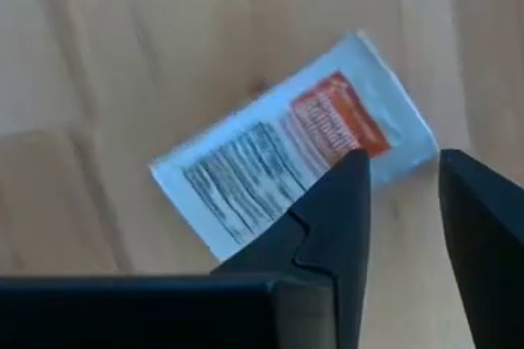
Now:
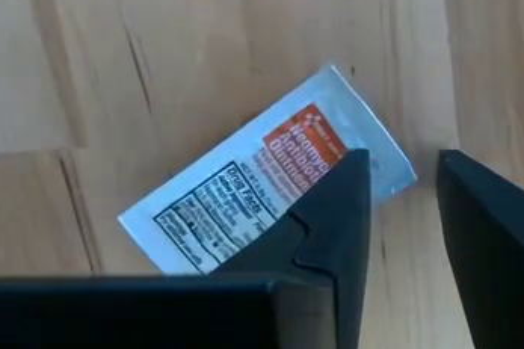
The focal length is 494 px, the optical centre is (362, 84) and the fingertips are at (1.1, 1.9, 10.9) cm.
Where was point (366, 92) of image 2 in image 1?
[386, 59]
